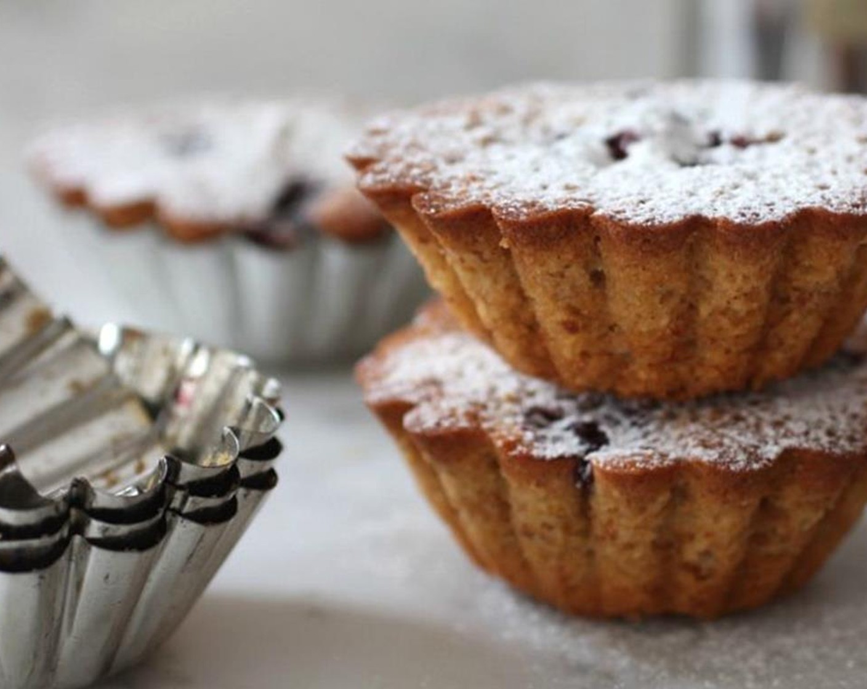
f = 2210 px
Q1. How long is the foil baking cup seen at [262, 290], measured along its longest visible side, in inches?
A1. 2.8 inches

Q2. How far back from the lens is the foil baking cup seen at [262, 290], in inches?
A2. 17.4 inches

